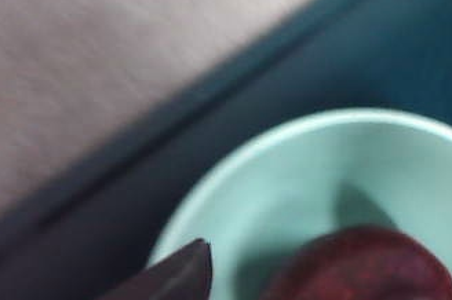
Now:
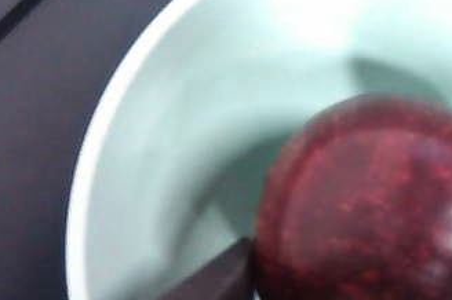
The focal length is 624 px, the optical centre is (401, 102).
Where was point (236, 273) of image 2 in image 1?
on the gripper
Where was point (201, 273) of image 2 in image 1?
on the gripper
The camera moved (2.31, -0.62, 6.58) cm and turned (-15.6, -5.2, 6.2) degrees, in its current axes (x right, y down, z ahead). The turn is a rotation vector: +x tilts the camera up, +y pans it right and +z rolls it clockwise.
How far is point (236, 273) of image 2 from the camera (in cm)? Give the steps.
Same point in image 1: it moves with the camera, so can't triangulate
Depth by eye ~ 10.6 cm
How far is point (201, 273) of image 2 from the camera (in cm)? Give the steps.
Same point in image 1: it moves with the camera, so can't triangulate
Depth by eye ~ 10.5 cm
